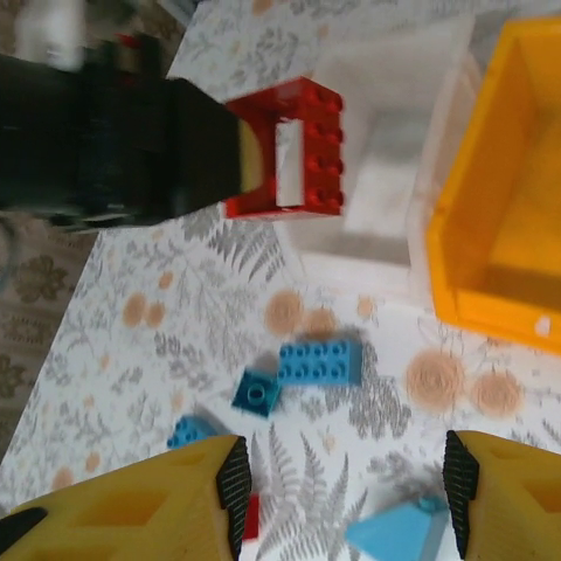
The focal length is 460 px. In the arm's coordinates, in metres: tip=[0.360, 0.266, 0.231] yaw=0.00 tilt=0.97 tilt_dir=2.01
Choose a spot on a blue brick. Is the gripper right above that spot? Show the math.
Blue brick: at (326, 362)
Spot straight below the gripper: (538, 463)
Offset right in the image ≈ -0.131 m
Offset up in the image ≈ 0.072 m
Image right, in the arm's axes = (cos(yaw), sin(yaw)) = (cos(0.00), sin(0.00)) = (1.000, 0.000)
Image up, in the arm's axes = (-sin(yaw), cos(yaw)) = (0.000, 1.000)
Move = offset right × image right + offset up × image up = -0.131 × (1.000, 0.000) + 0.072 × (0.000, 1.000) = (-0.131, 0.072) m
Target = tip + move = (0.360, 0.266) + (-0.131, 0.072) = (0.229, 0.338) m
Distance to move = √((-0.131)² + 0.072²) = 0.149 m
Lined up (within 0.02 m)? 0.149 ≥ 0.02, so no
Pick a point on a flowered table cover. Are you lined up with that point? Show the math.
Flowered table cover: at (191, 300)
Spot straight below the gripper: (538, 463)
Offset right in the image ≈ -0.305 m
Offset up in the image ≈ 0.161 m
Image right, in the arm's axes = (cos(yaw), sin(yaw)) = (cos(0.00), sin(0.00)) = (1.000, 0.000)
Image up, in the arm's axes = (-sin(yaw), cos(yaw)) = (0.000, 1.000)
Move = offset right × image right + offset up × image up = -0.305 × (1.000, 0.000) + 0.161 × (0.000, 1.000) = (-0.305, 0.161) m
Target = tip + move = (0.360, 0.266) + (-0.305, 0.161) = (0.055, 0.427) m
Distance to move = √((-0.305)² + 0.161²) = 0.345 m
Lined up (within 0.02 m)? 0.345 ≥ 0.02, so no
